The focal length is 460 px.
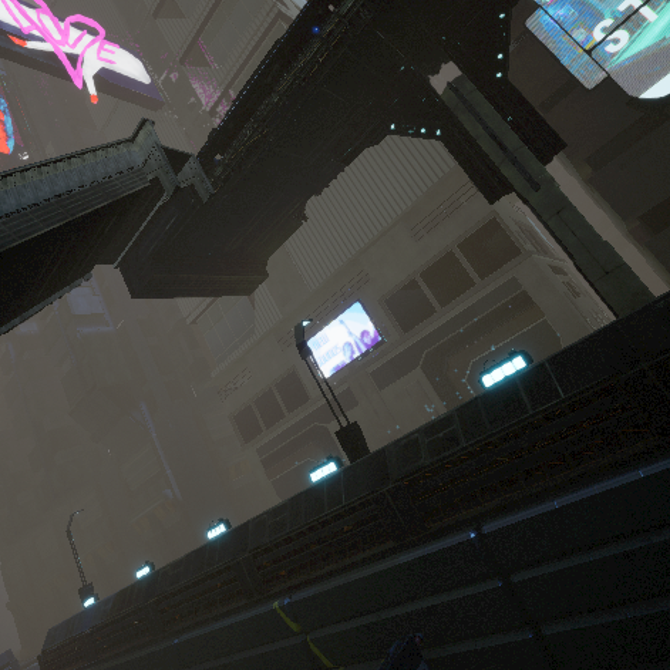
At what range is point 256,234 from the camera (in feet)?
57.2

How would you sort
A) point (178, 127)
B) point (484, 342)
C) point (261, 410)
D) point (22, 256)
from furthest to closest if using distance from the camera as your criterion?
point (178, 127), point (261, 410), point (484, 342), point (22, 256)

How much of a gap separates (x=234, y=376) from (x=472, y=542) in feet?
97.1

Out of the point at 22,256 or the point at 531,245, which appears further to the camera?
the point at 531,245

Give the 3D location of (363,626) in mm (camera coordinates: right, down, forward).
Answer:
(622, 6831, 11276)

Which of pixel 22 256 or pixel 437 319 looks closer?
pixel 22 256

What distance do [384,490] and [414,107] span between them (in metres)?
10.6

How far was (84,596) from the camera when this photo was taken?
24.5 metres

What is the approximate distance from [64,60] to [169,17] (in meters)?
11.3

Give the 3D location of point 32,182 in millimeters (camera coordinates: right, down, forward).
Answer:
(-6875, -3454, 9686)

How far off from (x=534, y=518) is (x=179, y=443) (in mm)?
35164

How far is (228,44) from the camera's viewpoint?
32.8 metres

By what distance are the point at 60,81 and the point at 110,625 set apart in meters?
59.3

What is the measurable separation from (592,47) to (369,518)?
17.7 meters

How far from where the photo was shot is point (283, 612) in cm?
1268

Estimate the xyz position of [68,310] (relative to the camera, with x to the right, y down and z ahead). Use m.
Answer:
(-24.84, -2.31, 40.81)

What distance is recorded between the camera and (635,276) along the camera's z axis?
10220 millimetres

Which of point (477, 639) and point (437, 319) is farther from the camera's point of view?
point (437, 319)

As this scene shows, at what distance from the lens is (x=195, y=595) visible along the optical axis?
1604 centimetres

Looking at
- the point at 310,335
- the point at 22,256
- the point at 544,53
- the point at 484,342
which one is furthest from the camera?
the point at 310,335

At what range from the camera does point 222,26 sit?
32.9m

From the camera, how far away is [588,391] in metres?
8.82

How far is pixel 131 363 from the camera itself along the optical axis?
139 ft
